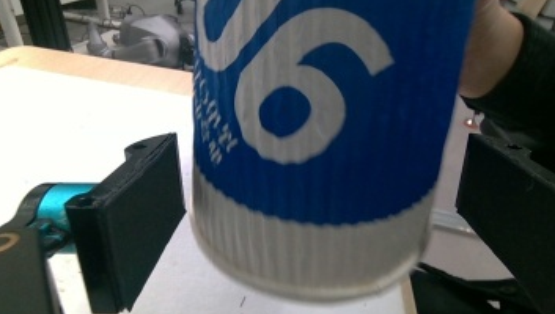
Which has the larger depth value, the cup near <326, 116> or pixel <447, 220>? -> Pixel <447, 220> is the farther one.
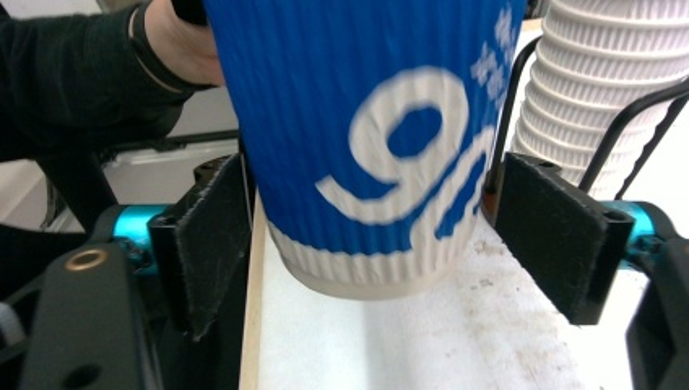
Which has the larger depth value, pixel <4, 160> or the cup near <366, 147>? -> Pixel <4, 160> is the farther one.
